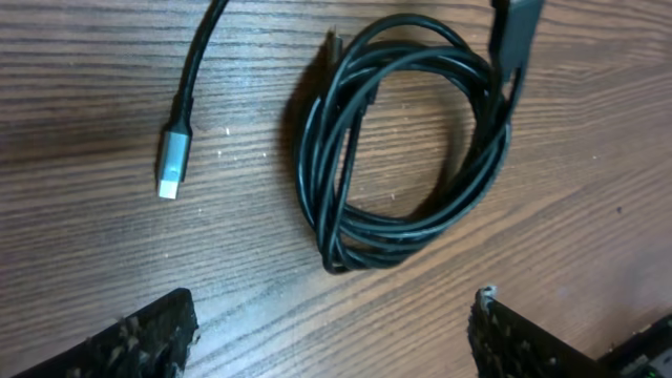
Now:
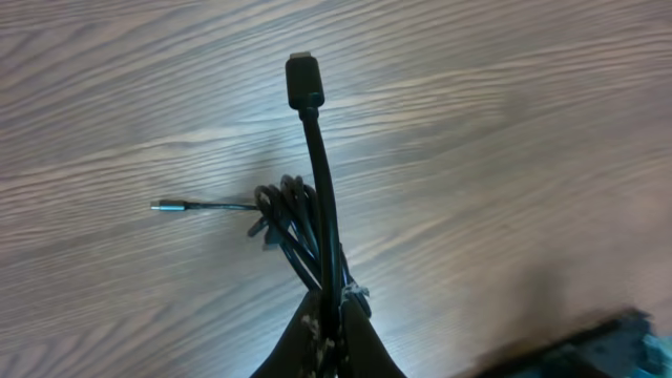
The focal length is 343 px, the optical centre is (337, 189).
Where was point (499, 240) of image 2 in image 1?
[609, 227]
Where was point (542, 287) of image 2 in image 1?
[626, 286]
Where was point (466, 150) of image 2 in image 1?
[616, 95]
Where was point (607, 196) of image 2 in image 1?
out of view
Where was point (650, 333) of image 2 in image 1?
out of view
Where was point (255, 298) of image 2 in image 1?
[298, 311]
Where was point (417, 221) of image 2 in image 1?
[542, 191]
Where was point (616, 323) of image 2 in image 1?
[668, 329]
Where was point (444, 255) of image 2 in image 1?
[556, 243]
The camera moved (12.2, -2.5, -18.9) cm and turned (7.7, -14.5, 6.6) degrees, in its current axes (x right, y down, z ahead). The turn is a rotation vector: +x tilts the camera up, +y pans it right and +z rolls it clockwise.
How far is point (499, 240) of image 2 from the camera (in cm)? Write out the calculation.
Match in image 1: (609, 227)
Lens distortion: small
Without the rotation = (609, 227) rotated by (-7.7, 14.5, -6.6) degrees = (807, 245)
Shift in x = 807 - 499 = 308 px
Pixels from centre = 807 - 337 = 470 px
Depth = (focal length * move right - pixels from centre * move ahead) / shift = (343 * 12.2 - 470 * (-18.9)) / 308 = (4184.6 - (-8883)) / 308 = 13067.6 / 308 = 42.4 cm
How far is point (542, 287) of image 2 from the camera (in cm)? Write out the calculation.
Match in image 1: (626, 286)
Lens distortion: small
Without the rotation = (626, 286) rotated by (-7.7, 14.5, -6.6) degrees = (862, 327)
Shift in x = 862 - 542 = 320 px
Pixels from centre = 862 - 337 = 525 px
Depth = (focal length * move right - pixels from centre * move ahead) / shift = (343 * 12.2 - 525 * (-18.9)) / 320 = (4184.6 - (-9922.5)) / 320 = 14107.1 / 320 = 44.1 cm
